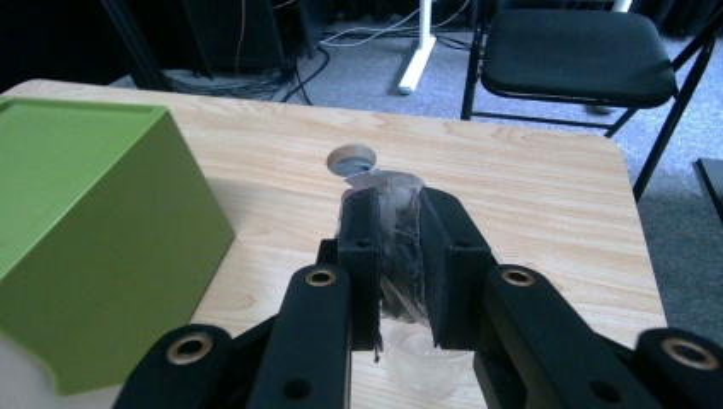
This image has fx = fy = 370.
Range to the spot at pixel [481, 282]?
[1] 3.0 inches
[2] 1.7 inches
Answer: [1]
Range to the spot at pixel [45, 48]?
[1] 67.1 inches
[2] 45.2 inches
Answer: [2]
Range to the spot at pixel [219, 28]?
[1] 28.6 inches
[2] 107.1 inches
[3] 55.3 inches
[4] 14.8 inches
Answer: [3]
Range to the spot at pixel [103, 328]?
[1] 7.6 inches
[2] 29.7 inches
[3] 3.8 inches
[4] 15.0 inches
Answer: [1]
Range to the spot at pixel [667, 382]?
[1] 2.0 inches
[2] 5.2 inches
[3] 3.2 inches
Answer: [1]
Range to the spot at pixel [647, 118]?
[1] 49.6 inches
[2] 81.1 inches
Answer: [1]
